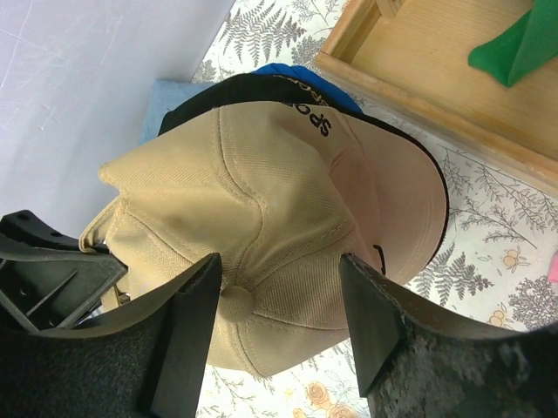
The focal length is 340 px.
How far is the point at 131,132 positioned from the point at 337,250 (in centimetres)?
56.5

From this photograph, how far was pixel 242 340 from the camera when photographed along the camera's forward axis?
154mm

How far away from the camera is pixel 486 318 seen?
0.33 metres

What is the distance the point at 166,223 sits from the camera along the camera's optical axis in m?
0.17

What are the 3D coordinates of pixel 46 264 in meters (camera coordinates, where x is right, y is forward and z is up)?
(-0.166, 0.238, -0.036)

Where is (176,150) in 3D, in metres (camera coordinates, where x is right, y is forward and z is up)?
(-0.052, 0.168, 0.031)

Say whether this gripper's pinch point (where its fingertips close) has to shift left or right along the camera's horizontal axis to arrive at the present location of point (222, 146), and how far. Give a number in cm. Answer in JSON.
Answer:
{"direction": "left", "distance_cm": 2.7}

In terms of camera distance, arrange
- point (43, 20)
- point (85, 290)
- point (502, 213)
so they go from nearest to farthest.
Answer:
point (85, 290) → point (502, 213) → point (43, 20)

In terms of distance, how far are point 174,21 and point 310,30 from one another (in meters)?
0.23

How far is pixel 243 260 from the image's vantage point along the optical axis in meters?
0.15

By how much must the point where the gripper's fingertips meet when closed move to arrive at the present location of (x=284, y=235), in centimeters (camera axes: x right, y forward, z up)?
(0.2, 0.5, 0.8)

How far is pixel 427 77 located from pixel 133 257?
357 mm

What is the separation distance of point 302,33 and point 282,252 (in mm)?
415

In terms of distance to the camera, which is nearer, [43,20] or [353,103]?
[353,103]

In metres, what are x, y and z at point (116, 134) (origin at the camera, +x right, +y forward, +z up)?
(-0.291, 0.595, 0.138)

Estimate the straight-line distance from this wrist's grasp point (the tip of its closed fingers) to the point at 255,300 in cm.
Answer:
2.4

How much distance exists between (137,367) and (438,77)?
408mm

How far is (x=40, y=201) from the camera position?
573 mm

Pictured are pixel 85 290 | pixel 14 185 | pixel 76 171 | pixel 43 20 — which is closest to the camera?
pixel 85 290

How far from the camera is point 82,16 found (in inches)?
18.06

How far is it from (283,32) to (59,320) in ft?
1.47

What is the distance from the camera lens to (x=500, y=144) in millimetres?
296

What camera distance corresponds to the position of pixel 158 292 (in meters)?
0.10

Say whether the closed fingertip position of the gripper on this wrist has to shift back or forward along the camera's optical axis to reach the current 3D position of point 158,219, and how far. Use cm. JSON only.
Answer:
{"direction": "forward", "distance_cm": 2.2}

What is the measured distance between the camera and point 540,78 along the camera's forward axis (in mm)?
325

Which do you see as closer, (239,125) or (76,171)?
(239,125)

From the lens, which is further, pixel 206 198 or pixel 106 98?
pixel 106 98
